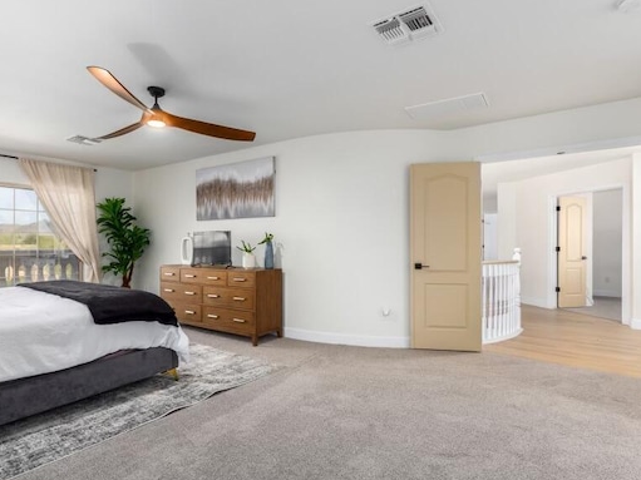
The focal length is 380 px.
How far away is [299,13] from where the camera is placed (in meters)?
2.13

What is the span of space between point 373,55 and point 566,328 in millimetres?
4768

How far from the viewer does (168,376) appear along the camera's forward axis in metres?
3.17

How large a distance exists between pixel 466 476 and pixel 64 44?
343cm

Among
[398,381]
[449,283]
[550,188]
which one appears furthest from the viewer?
[550,188]

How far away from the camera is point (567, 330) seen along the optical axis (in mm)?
5330

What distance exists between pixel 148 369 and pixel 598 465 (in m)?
2.95

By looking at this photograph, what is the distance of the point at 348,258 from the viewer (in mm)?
4510

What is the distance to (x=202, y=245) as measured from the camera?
519 centimetres

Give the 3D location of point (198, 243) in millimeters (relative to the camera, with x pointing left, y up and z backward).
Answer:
(1719, -55, -5225)

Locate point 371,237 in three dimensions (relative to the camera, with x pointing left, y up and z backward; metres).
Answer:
(-0.58, 0.03, -4.43)

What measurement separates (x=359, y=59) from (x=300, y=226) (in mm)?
2379

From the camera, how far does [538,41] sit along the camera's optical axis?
2549 mm

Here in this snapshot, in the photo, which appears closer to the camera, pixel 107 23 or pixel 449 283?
pixel 107 23

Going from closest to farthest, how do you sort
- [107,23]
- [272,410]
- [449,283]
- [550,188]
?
1. [107,23]
2. [272,410]
3. [449,283]
4. [550,188]

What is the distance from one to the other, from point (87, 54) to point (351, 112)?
231 centimetres

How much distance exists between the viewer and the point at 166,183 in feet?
19.9

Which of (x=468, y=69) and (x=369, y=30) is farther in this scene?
(x=468, y=69)

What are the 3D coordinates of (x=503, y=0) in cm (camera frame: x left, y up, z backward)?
(-97, 128, -211)

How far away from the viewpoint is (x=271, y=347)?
4.21m

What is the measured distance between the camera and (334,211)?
15.0 ft

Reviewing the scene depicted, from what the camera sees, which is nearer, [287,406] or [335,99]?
[287,406]

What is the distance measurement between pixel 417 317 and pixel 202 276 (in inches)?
105
